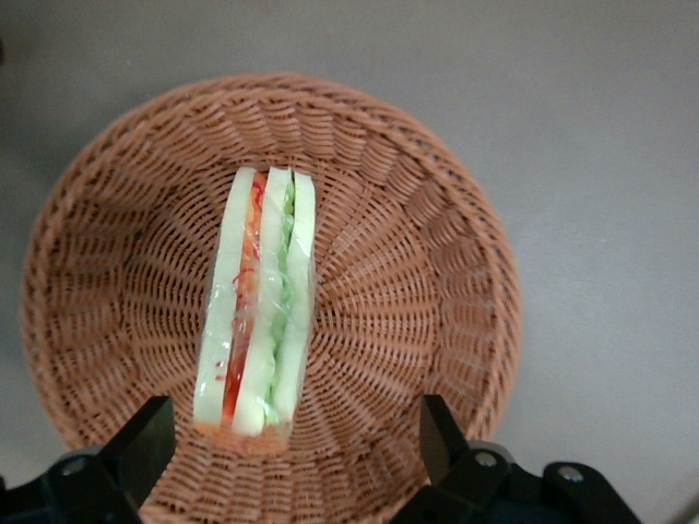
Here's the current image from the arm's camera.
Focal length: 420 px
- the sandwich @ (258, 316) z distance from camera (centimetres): 19.6
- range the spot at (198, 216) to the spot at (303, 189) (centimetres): 8.6
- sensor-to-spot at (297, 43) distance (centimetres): 27.3
